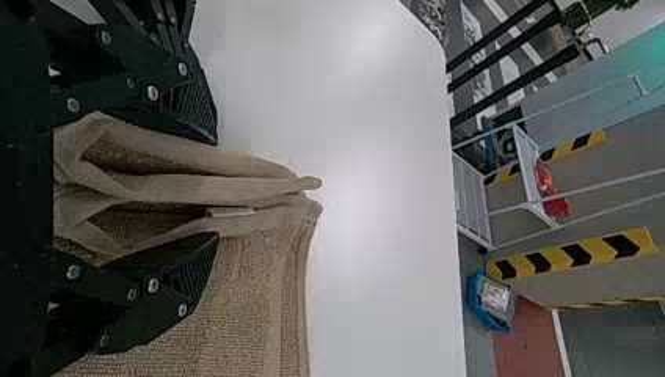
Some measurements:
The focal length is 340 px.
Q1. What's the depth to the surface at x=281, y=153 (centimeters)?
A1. 33.7 cm, roughly.

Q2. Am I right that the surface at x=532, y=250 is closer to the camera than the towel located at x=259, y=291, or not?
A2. Nope

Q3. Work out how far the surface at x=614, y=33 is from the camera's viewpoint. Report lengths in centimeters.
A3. 738.4 cm from the camera.

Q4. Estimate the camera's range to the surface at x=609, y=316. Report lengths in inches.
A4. Looks like 131.0 in.

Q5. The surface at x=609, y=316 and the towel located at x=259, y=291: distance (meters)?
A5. Straight line: 4.281 m.

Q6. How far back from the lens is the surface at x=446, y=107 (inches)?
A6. It's 23.2 in away.

